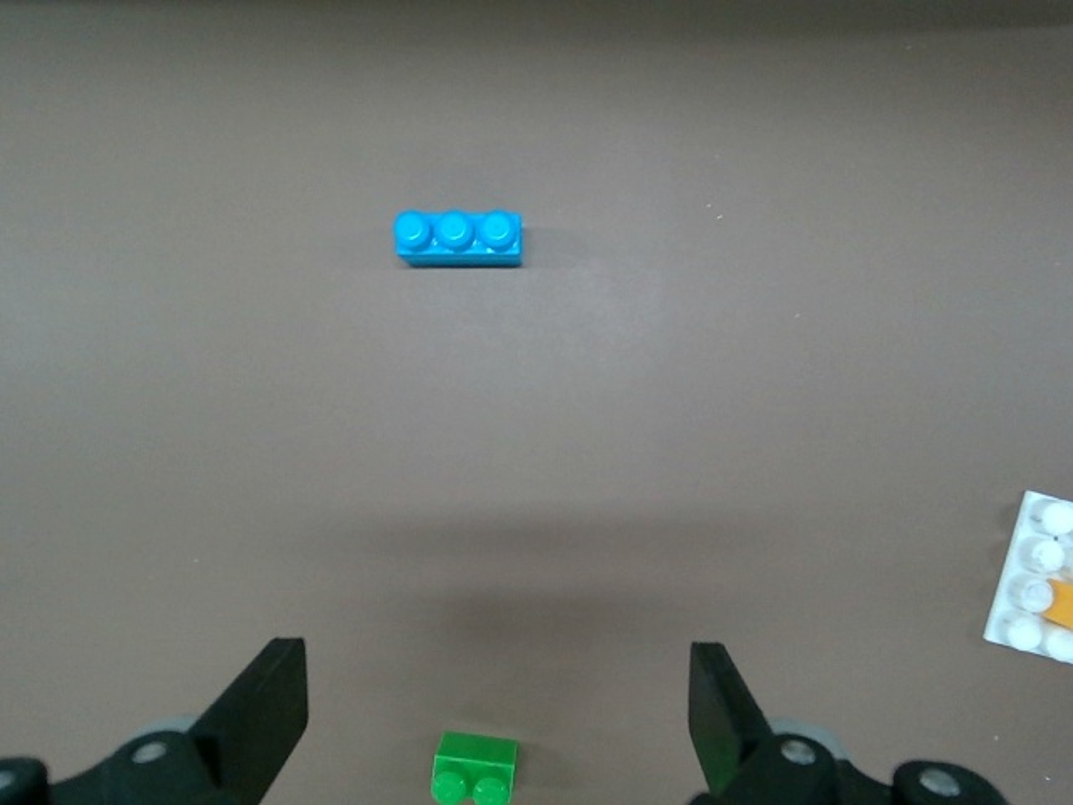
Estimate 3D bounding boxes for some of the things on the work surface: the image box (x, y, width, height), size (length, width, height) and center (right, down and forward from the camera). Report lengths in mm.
1. blue toy brick: [394, 210, 129, 57]; [93, 36, 48]; [-57, -124, 505] mm

